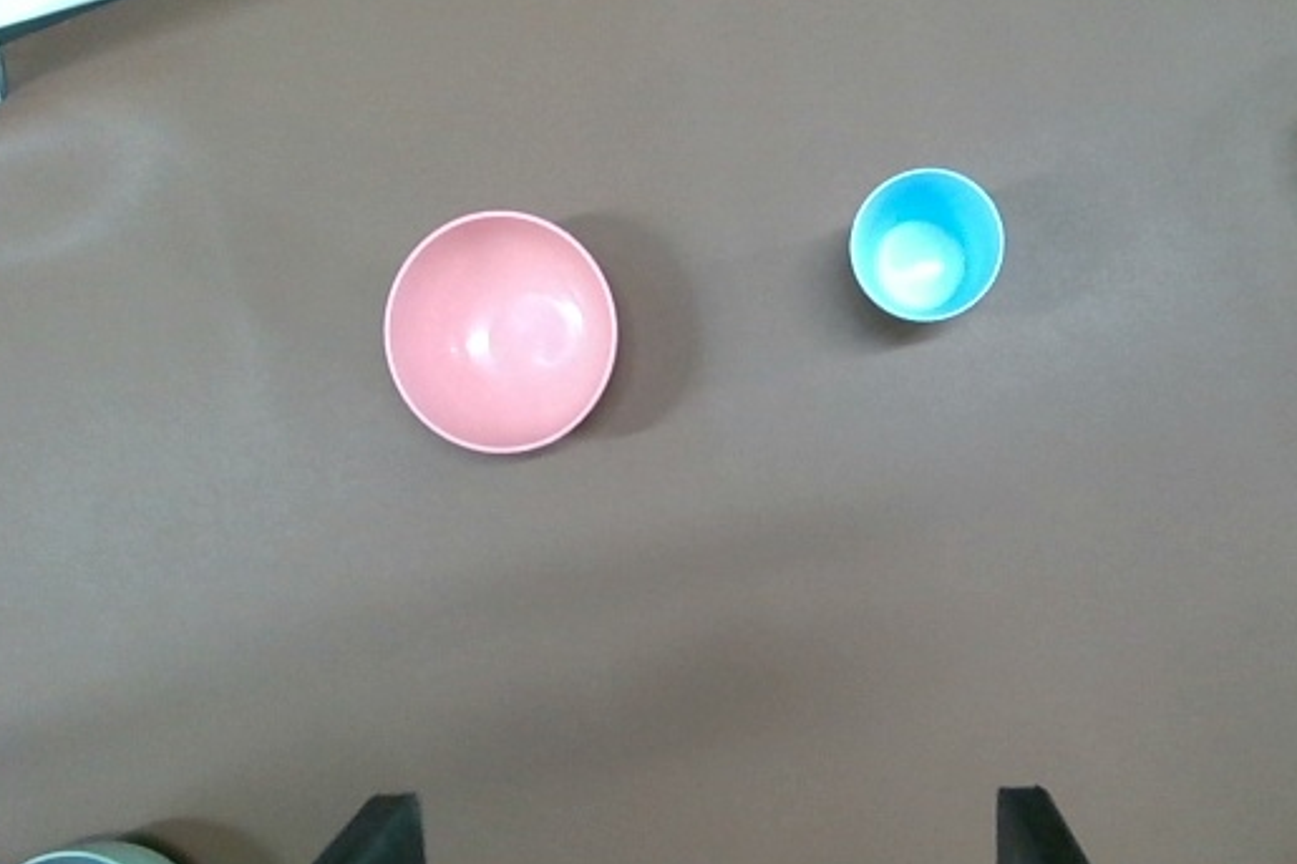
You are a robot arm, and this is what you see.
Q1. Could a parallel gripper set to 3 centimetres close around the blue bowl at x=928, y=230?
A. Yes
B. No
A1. B. No

